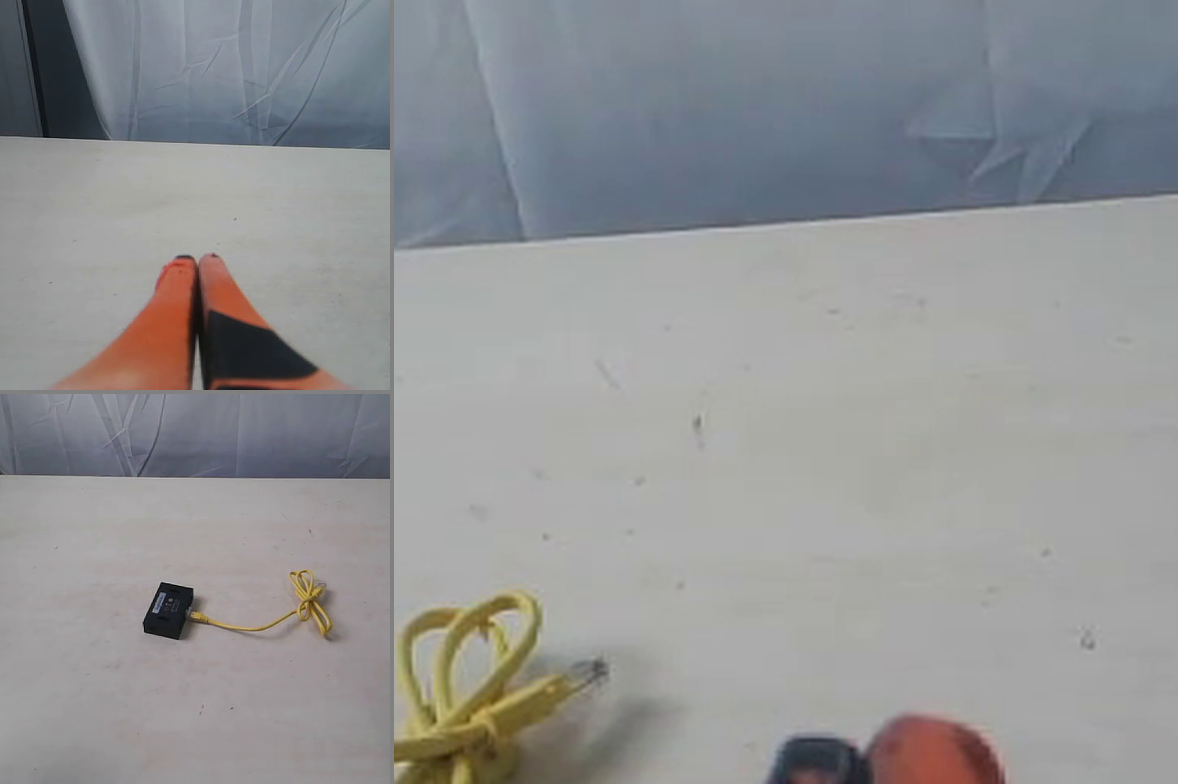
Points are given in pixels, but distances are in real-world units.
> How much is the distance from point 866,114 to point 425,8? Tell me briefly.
21.5 centimeters or so.
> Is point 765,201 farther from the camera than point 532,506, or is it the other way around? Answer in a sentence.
Point 765,201 is farther.
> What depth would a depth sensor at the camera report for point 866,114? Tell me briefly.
About 74.0 centimeters from the camera.
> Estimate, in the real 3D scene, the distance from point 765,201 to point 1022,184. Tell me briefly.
13.0 centimeters
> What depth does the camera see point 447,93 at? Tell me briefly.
Approximately 75.5 centimeters.
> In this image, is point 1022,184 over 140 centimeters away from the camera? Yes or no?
no
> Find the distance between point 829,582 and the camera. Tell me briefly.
Around 45.6 centimeters.
